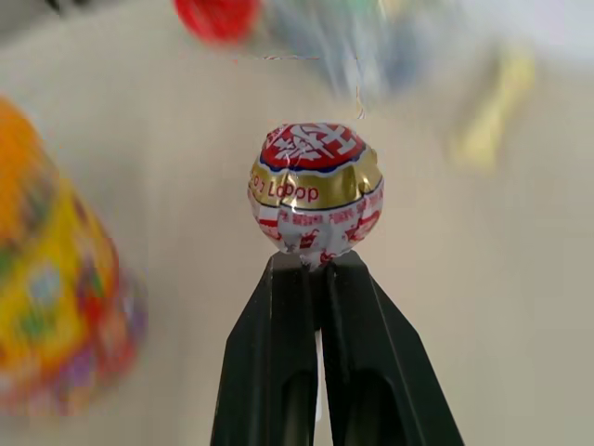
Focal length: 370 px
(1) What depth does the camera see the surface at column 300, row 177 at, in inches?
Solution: I'd say 3 inches.
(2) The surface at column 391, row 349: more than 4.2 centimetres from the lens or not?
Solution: yes
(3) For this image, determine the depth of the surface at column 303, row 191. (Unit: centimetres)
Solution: I'd estimate 7 centimetres.
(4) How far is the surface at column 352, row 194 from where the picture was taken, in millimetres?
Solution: 73 millimetres or so.
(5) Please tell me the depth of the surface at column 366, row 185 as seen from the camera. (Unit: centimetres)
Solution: 8 centimetres, roughly.
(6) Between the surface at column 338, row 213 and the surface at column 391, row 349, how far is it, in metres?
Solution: ~0.03 metres
